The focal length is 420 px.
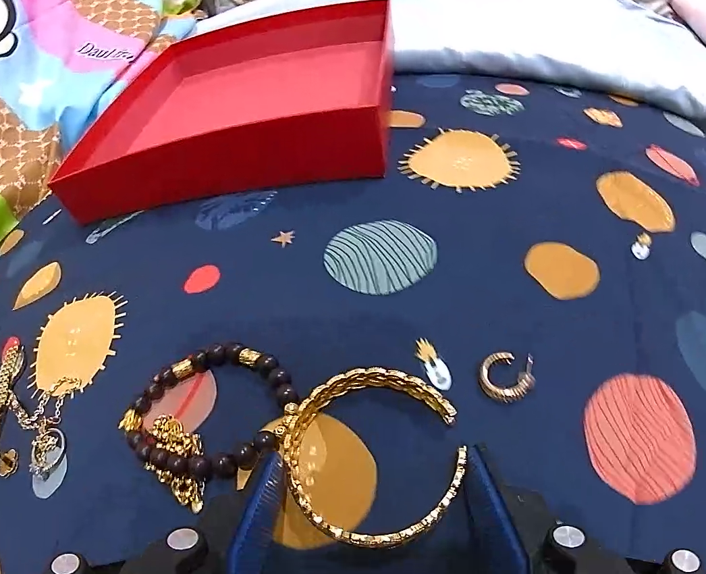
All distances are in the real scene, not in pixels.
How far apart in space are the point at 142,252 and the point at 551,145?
0.266 meters

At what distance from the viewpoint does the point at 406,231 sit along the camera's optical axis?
196 mm

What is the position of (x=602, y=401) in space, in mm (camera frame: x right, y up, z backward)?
(86, -36, -121)

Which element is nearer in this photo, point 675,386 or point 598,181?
point 675,386

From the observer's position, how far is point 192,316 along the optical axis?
17.9cm

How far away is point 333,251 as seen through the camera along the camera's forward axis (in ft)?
0.633

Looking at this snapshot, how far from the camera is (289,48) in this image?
15.18 inches

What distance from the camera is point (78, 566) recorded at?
0.183 ft

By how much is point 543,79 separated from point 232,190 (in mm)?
314

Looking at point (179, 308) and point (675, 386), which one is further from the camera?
point (179, 308)

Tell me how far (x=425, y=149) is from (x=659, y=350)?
180 millimetres

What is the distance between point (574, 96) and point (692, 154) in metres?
0.124

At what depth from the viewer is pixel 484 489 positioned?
3.45 inches

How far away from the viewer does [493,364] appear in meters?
0.139

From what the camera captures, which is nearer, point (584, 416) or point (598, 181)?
point (584, 416)

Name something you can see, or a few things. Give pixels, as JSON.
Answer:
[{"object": "gold hoop earring", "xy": [505, 378]}, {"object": "gold chain", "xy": [175, 446]}, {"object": "gold cuff bangle", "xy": [371, 460]}, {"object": "dark bead bracelet", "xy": [209, 412]}]

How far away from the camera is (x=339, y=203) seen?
22.0 cm

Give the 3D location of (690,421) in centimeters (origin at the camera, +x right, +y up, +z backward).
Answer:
(12.1, -4.3, -10.8)
